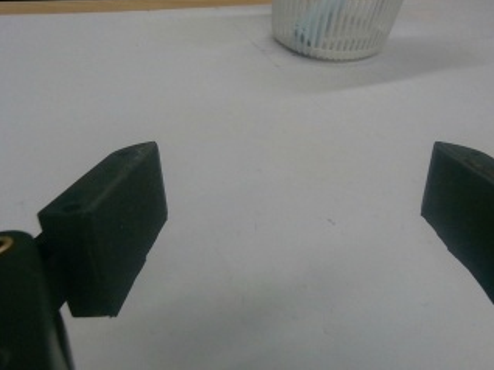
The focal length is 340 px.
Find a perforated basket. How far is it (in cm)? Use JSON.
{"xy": [334, 28], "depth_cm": 30.6}
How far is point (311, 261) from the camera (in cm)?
17.0
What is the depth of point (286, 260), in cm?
16.9
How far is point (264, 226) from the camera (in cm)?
18.2
